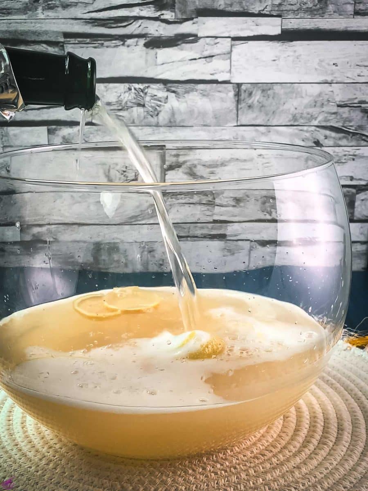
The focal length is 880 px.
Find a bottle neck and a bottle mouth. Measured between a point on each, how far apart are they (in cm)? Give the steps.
Bottle neck: at (53, 78), depth ≈ 48.8 cm
Bottle mouth: at (79, 82), depth ≈ 49.1 cm
Difference across the image ≈ 1.4 cm
Depth difference = 49.1 - 48.8 = 0.3 cm
Straight-line distance = √(difference across the image² + depth difference²) = √(1.4² + 0.3²) = 1.4 cm
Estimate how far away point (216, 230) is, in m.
0.47
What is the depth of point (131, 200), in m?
0.44
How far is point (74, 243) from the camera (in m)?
0.47
